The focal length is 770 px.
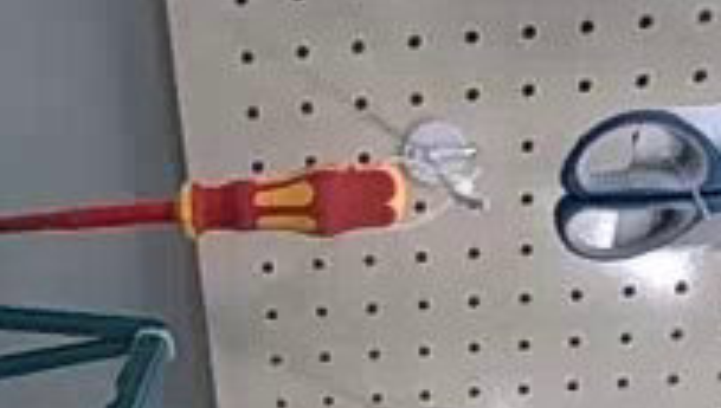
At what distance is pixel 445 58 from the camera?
416 mm

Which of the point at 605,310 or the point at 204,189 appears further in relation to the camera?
the point at 605,310

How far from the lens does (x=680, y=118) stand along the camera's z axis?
0.334 meters

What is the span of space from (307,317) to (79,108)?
181 mm

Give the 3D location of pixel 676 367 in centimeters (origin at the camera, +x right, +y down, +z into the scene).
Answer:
(18.2, 9.7, 46.6)

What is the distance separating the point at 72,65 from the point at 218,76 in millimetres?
93

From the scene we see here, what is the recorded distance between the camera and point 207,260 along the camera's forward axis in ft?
1.424

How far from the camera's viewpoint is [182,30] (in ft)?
1.332

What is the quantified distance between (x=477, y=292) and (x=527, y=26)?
14.5cm

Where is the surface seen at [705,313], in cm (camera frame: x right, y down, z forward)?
(19.4, 6.4, 45.9)

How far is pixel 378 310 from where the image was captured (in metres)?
0.446

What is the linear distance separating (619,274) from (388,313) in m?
0.130

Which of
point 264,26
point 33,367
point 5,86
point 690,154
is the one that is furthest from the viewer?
point 5,86

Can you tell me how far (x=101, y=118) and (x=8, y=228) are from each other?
4.81 inches

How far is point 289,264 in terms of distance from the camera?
437 mm

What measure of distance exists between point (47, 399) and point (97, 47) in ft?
0.759

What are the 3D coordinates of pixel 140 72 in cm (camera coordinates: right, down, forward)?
(-12.7, -7.5, 43.9)

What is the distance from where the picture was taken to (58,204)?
455 mm

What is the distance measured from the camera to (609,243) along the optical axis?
1.204 feet

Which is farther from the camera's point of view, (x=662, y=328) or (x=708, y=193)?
(x=662, y=328)

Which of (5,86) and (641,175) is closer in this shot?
(641,175)

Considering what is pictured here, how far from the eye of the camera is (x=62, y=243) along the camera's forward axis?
0.460 metres

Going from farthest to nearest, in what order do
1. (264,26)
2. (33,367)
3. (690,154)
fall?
1. (264,26)
2. (690,154)
3. (33,367)
